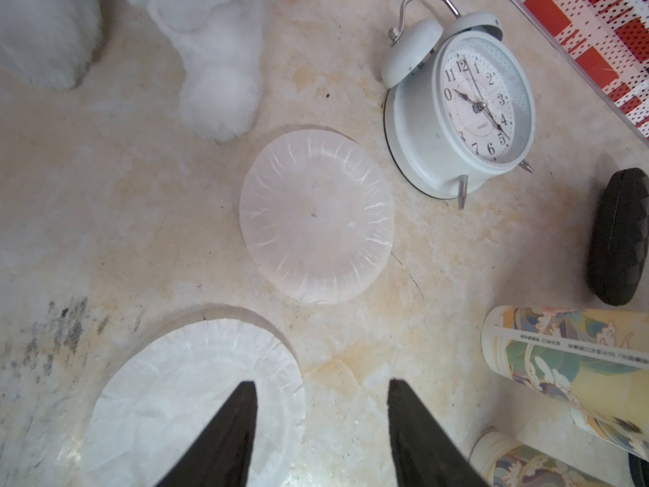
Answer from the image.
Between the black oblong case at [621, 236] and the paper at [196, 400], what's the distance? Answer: About 43.2cm.
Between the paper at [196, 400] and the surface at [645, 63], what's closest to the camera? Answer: The paper at [196, 400].
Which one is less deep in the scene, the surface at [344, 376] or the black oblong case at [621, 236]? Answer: The surface at [344, 376].
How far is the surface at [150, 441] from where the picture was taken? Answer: About 15.3cm.
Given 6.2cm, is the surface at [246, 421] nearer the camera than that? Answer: No.
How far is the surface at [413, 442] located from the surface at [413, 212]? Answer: About 18.7cm.
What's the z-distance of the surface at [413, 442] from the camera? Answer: About 7.2cm.
